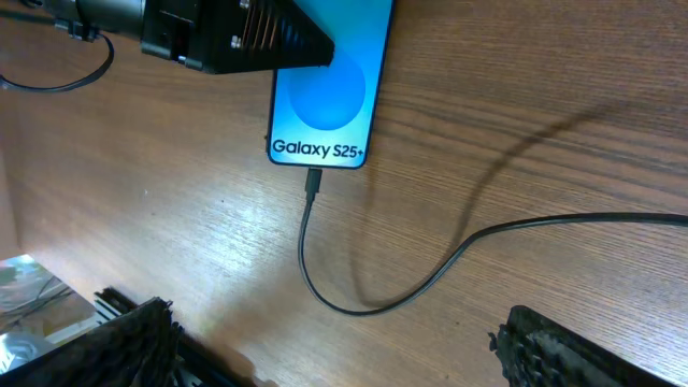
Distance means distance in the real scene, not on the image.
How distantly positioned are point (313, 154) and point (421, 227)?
0.098m

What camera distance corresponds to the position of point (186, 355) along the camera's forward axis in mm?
448

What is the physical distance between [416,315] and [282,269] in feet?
0.451

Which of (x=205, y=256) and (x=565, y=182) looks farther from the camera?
(x=205, y=256)

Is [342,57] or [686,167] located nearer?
[686,167]

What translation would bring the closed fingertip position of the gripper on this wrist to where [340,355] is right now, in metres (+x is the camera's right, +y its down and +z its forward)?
(0.000, 0.118, 0.232)

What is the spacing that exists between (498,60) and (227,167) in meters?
0.264

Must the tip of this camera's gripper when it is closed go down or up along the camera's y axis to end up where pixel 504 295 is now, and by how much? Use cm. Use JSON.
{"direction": "down", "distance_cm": 3.6}

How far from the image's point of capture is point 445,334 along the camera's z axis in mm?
268

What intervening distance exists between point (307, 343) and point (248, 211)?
145 millimetres

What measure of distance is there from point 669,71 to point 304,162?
218 mm

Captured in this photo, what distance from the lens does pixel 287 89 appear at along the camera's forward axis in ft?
0.838

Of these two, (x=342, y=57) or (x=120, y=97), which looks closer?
(x=342, y=57)

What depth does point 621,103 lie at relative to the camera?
0.188 m

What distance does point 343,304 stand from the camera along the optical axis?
0.313 m

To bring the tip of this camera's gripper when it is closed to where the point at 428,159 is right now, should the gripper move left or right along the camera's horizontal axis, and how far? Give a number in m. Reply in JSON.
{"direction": "right", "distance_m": 0.063}

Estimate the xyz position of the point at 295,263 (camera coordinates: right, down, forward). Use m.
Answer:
(-0.044, 0.068, 0.335)

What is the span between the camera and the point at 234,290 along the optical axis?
15.35 inches

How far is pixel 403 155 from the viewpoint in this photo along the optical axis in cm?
25.8

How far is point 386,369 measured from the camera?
303 millimetres

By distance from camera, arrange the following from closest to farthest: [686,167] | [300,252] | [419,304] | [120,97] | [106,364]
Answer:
[106,364] → [686,167] → [419,304] → [300,252] → [120,97]

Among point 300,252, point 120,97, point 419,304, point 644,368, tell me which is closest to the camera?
point 644,368

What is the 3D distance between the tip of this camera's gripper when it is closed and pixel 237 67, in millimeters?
158

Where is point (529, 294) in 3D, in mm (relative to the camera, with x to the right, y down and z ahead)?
(126, 68, 231)

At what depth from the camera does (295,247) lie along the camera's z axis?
33.1cm

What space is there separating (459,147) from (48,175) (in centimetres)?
68.4

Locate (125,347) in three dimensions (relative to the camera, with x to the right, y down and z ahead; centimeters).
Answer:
(-4.6, 3.3, 7.4)
